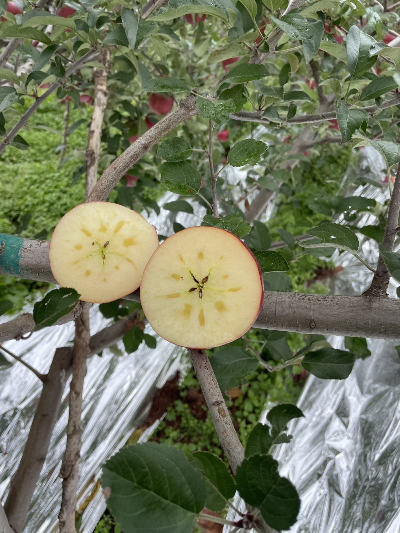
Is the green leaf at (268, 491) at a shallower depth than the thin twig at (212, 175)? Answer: Yes
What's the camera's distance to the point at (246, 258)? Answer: It's about 42 cm away.
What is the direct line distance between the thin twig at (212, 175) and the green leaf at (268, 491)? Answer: My estimate is 28 cm.
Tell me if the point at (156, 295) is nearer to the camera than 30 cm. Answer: No
